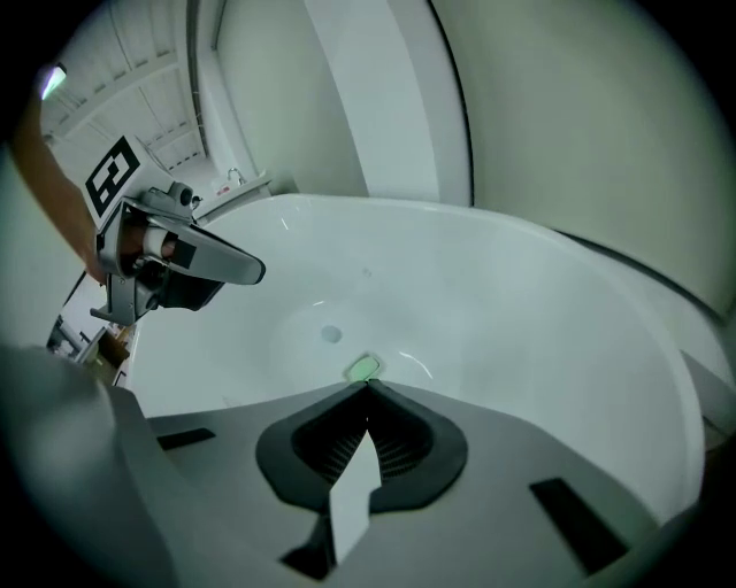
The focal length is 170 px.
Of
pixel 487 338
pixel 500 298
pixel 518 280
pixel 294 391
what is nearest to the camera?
pixel 518 280

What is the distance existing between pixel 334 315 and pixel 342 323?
59mm

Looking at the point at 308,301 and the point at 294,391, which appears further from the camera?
the point at 308,301

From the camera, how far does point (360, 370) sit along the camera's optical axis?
48.9cm

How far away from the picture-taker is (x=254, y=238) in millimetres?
702

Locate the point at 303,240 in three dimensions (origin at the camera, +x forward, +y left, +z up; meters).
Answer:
(0.661, 0.272, 0.220)

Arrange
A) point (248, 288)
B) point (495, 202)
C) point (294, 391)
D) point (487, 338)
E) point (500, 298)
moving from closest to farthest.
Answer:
1. point (500, 298)
2. point (487, 338)
3. point (495, 202)
4. point (294, 391)
5. point (248, 288)

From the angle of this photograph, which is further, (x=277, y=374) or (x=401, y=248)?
(x=277, y=374)

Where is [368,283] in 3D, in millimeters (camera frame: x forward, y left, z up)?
(532, 5, 36)

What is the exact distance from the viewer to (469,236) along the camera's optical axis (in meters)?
0.242

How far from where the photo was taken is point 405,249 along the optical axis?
1.191 feet

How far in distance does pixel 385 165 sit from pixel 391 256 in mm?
210

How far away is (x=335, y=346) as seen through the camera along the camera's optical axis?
592mm

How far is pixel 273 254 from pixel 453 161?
0.753m

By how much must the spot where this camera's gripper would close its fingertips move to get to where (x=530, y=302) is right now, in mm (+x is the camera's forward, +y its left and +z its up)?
(79, -223, 43)

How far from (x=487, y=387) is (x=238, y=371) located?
786 mm

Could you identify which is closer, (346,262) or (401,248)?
(401,248)

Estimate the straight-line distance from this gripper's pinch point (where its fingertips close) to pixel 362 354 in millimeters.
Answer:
456

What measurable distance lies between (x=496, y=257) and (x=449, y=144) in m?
0.248

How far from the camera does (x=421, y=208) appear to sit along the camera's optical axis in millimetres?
288

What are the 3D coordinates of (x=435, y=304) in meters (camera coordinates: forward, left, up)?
(0.368, -0.143, -0.022)

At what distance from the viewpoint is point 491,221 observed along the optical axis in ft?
0.691

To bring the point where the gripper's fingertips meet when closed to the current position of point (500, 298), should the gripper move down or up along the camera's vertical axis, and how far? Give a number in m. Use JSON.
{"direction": "up", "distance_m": 0.048}

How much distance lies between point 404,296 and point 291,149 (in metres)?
1.014

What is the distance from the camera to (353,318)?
0.649m

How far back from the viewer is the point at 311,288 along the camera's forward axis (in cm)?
75.7

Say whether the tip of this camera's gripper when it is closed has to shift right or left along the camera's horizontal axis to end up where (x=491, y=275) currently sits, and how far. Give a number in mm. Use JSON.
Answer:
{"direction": "right", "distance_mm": 194}
